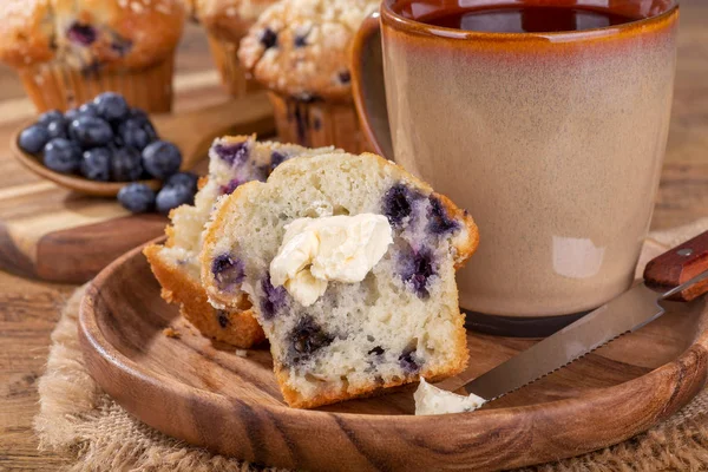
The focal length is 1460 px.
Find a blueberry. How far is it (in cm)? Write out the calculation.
Location: (418, 270)
Endpoints: (415, 251), (420, 297)
Size in the image = sqrt((420 - 415)^2 + (297 - 251)^2) = 46 px
Actual size: about 1.2 cm
Distance from the camera = focal length * actual size / size in the image = 1460 * 1.2 / 46 = 38.1 cm
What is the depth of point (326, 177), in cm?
38.3
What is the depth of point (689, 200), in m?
0.559
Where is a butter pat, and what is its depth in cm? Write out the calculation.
Location: (328, 253)
Endpoints: (270, 277), (389, 227)
Size in the image = sqrt((389 - 270)^2 + (277 - 227)^2) = 129 px
Actual size: about 3.3 cm
Distance from the camera = focal length * actual size / size in the image = 1460 * 3.3 / 129 = 37.3 cm
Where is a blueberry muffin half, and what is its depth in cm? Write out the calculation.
Location: (345, 274)
Endpoints: (224, 203), (467, 354)
Size in the image = sqrt((467 - 224)^2 + (354 - 203)^2) = 286 px
Actual size: about 7.5 cm
Distance from the camera = focal length * actual size / size in the image = 1460 * 7.5 / 286 = 38.3 cm
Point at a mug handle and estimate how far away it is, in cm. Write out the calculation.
Location: (371, 86)
Endpoints: (364, 20), (379, 153)
Size in the image = sqrt((379 - 364)^2 + (153 - 20)^2) = 134 px
Actual size: about 4.1 cm
Distance from the camera = focal length * actual size / size in the image = 1460 * 4.1 / 134 = 44.7 cm
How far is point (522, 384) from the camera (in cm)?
37.7
